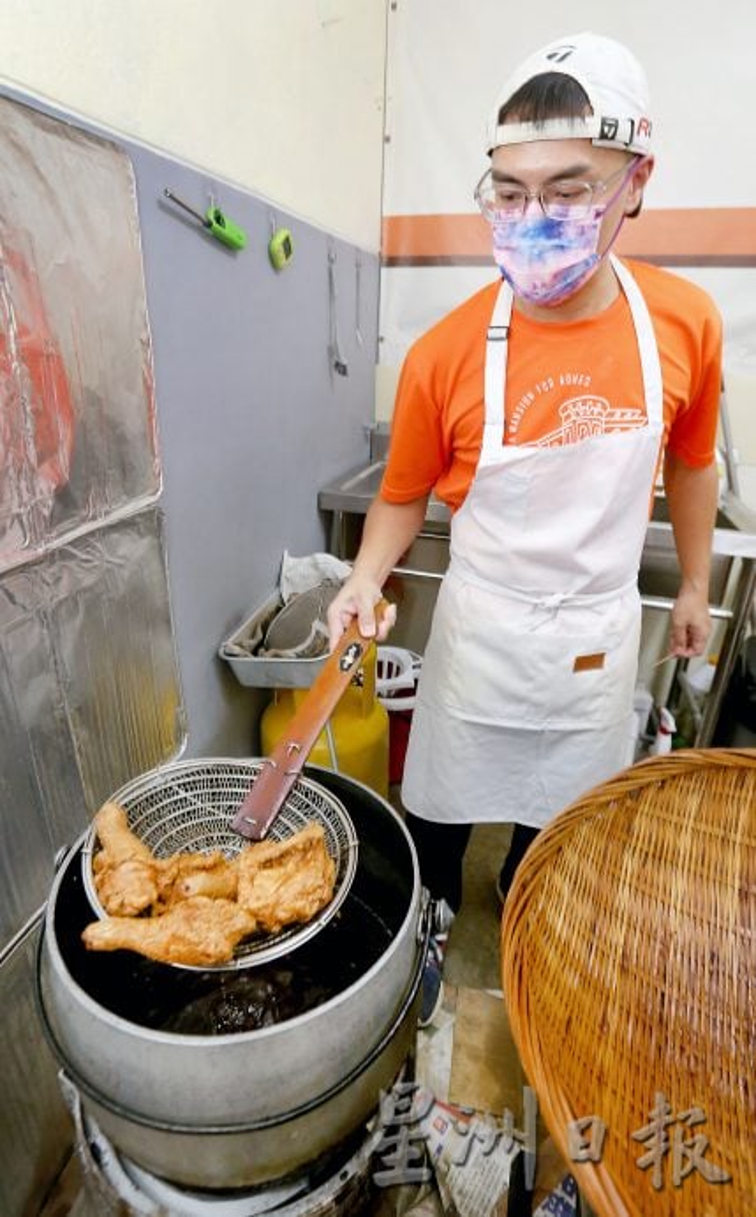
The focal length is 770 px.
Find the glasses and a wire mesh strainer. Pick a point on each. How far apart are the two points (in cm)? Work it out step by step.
Glasses: at (545, 194), depth ≈ 89.0 cm
Wire mesh strainer: at (208, 826), depth ≈ 82.6 cm
Gap in the image plane ≈ 80.4 cm
Depth gap = 89.0 − 82.6 = 6.4 cm
Distance = √(gap in the image plane² + depth gap²) = √(80.4² + 6.4²) = 80.7 cm
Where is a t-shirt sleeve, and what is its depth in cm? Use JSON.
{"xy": [702, 395], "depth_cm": 108.5}
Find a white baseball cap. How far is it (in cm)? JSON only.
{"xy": [600, 87], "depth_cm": 83.6}
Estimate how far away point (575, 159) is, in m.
0.862
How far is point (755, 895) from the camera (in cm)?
78.9
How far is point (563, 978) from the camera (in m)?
0.792
